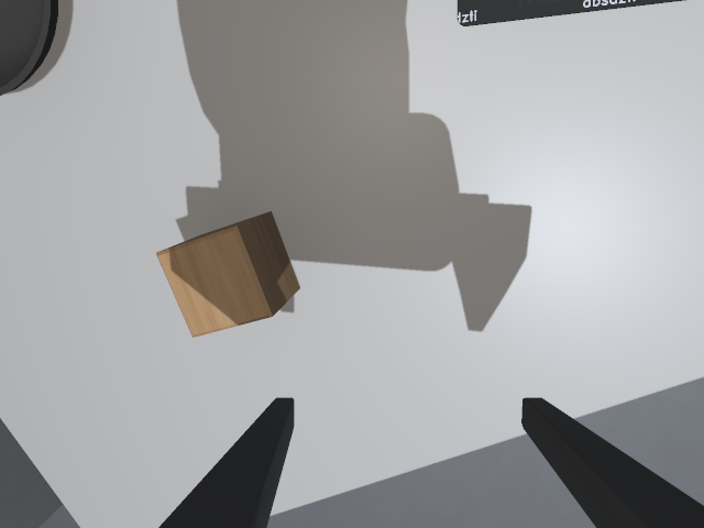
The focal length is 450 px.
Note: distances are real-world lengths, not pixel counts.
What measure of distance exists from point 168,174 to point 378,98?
0.105m

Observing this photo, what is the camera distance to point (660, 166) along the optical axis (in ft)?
0.558

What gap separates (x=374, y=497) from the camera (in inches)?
44.16

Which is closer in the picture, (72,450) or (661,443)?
(72,450)

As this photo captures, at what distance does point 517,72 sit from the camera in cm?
17.1

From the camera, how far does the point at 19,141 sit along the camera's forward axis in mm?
223

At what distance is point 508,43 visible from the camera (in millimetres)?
169

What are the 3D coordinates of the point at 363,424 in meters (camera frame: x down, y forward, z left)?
(0.081, 0.227, -0.006)

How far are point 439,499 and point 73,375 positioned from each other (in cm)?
103.9

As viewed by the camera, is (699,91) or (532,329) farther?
(532,329)

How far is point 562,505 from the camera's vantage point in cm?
102.2

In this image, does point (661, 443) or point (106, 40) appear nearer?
point (106, 40)

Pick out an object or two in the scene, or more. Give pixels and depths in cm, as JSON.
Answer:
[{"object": "block", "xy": [230, 275], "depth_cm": 17.6}]

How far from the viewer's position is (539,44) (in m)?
0.167

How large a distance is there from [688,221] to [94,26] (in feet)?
0.859

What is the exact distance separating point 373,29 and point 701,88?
122 millimetres

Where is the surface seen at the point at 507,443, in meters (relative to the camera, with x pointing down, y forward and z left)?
(0.405, 1.008, -0.350)

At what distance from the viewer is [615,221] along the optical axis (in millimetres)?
178
